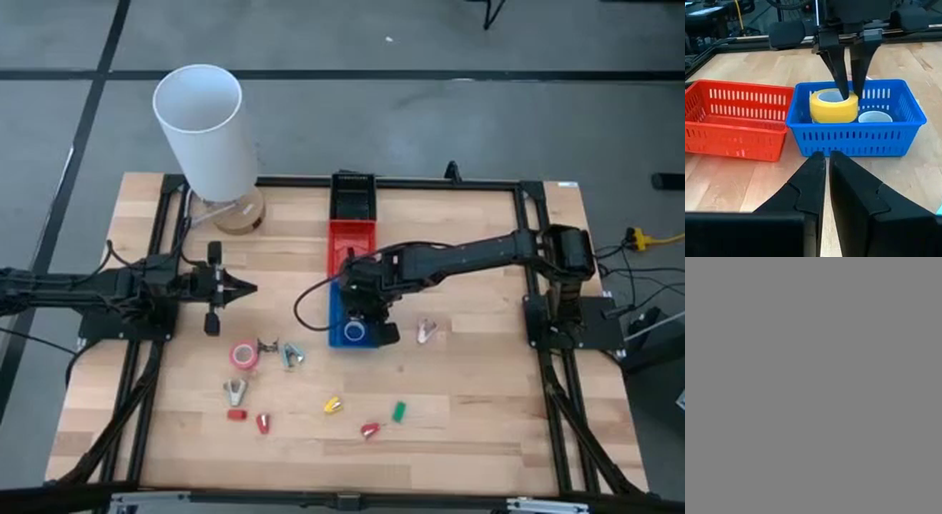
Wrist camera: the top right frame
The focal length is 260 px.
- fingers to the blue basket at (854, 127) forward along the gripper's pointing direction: 16 centimetres
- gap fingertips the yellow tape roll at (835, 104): 22 centimetres
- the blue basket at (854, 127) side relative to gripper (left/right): right
